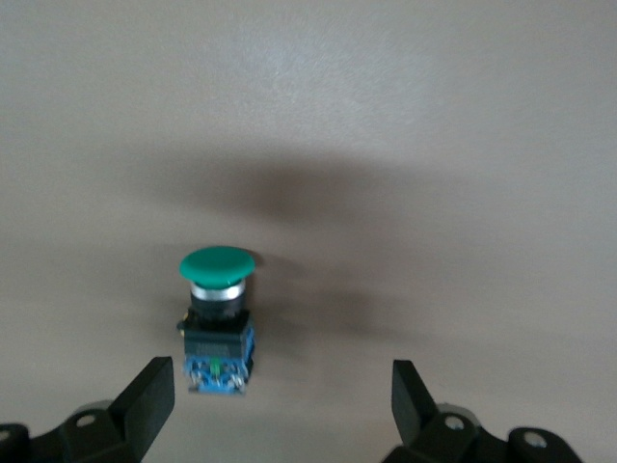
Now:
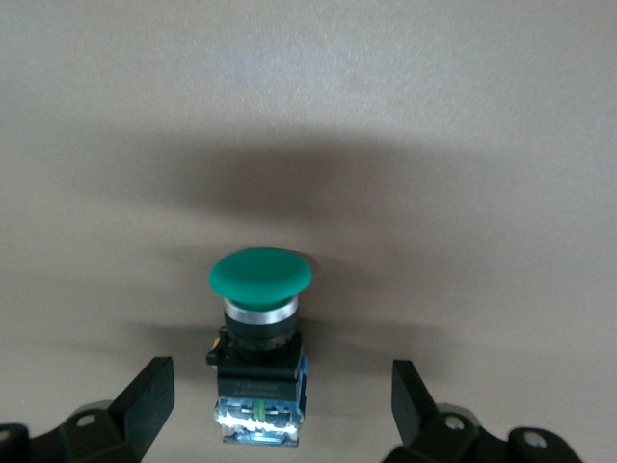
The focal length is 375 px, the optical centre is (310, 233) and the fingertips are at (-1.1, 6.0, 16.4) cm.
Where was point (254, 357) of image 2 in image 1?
[211, 325]
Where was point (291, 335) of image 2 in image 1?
[239, 309]
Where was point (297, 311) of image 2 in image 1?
[244, 291]
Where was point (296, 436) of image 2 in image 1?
[243, 388]
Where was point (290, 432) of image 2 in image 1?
[238, 384]
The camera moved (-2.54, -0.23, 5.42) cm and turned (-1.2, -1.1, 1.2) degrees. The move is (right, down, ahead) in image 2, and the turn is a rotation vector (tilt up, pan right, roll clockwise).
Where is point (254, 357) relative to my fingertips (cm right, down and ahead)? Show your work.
In image 1: (211, 325)
Lens distortion: small
Without the rotation = (211, 325) rotated by (1.2, 1.1, -1.2) degrees = (221, 318)
Disparity in y = 318 − 357 = -39 px
Pixels from centre = 318 − 233 = 85 px
Depth = (focal length × move down − pixels from centre × move ahead) / disparity = (375 × (-0.23) − 85 × 5.42) / (-39) = (-86.25 − 460.7) / (-39) = -546.95 / (-39) = 14.0 cm
Right of the camera = (x − centre x) × depth / focal length = (254 − 310) × 14.0 / 375 = -2.1 cm
Down from the camera = (y − centre y) × depth / focal length = (357 − 233) × 14.0 / 375 = 4.6 cm
From the fingertips = (right, down, depth) − fingertips = (-2.1, 4.6, 14.0) − (-1.1, 6.0, 16.4) = (-1.0, -1.4, -2.4) cm
Between the fingers? maybe
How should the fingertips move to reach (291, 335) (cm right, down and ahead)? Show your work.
In image 1: (239, 309)
Lens distortion: small
Without the rotation = (239, 309) rotated by (1.2, 1.1, -1.2) degrees = (248, 302)
Disparity in x = 248 − 291 = -43 px
Pixels from centre = 248 − 310 = -62 px
Depth = (focal length × move right − pixels from centre × move ahead) / disparity = (375 × (-2.54) − (-62) × 5.42) / (-43) = (-952.5 − (-336.04)) / (-43) = -616.46 / (-43) = 14.3 cm
Right of the camera = (x − centre x) × depth / focal length = (291 − 310) × 14.3 / 375 = -0.7 cm
Down from the camera = (y − centre y) × depth / focal length = (335 − 233) × 14.3 / 375 = 3.9 cm
From the fingertips = (right, down, depth) − fingertips = (-0.7, 3.9, 14.3) − (-1.1, 6.0, 16.4) = (0.4, -2.1, -2.1) cm
Between the fingers? no
